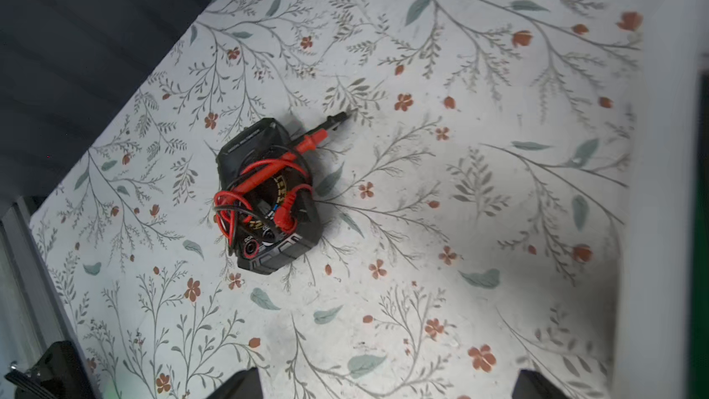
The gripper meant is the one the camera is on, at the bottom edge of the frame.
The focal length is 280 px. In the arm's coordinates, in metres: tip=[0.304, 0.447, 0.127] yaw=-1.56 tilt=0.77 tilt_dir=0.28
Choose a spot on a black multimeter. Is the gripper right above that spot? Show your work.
Black multimeter: pixel (267, 196)
Spot straight below the gripper: (431, 347)
Gap right in the picture ~ -0.118 m
Gap up in the picture ~ 0.101 m
Picture right, in the arm's axes = (cos(yaw), sin(yaw)) = (cos(-1.56), sin(-1.56)) = (0.011, -1.000)
Picture up, in the arm's axes = (-sin(yaw), cos(yaw)) = (1.000, 0.011)
Move = gap right * picture right + gap up * picture up = -0.118 * (0.011, -1.000) + 0.101 * (1.000, 0.011) = (0.100, 0.119) m
New position = tip + move = (0.304, 0.447) + (0.100, 0.119) = (0.404, 0.566) m
Length of the move = sqrt(0.100**2 + 0.119**2) = 0.155 m
Lined up (within 0.02 m)? 0.155 >= 0.02, so no
